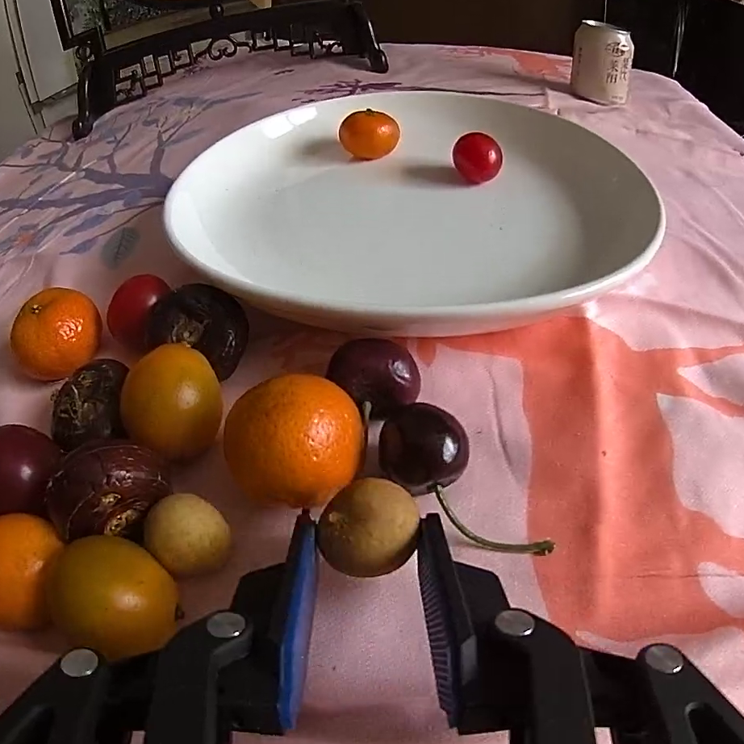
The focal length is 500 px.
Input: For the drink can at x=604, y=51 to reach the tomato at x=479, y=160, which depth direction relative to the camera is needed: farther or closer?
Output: Closer.
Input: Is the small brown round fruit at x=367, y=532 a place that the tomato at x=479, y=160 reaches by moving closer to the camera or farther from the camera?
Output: Closer.
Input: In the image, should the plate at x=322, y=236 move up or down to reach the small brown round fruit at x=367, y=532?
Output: Down.
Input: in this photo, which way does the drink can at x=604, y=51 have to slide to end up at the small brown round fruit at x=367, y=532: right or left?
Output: Left.
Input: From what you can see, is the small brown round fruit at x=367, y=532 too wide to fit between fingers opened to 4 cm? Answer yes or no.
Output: No.
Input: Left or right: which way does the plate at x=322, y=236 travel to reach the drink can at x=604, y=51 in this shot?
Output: Right.
